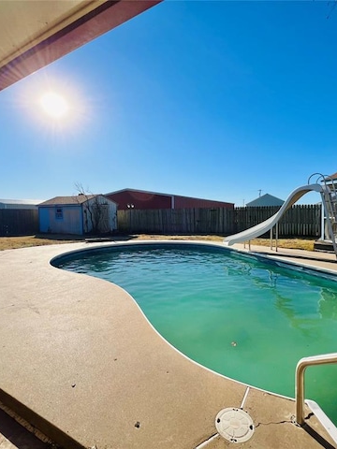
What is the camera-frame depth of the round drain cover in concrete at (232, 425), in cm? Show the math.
Edges: (215, 425), (254, 425)
Actual size across the line of sight ≈ 25.0 cm
Size in pixels = 254 - 215 = 39 px
Focal length ≈ 250 px
Depth = focal length × actual size / size in pixels = 250 × 25.0 / 39 = 160.3 cm
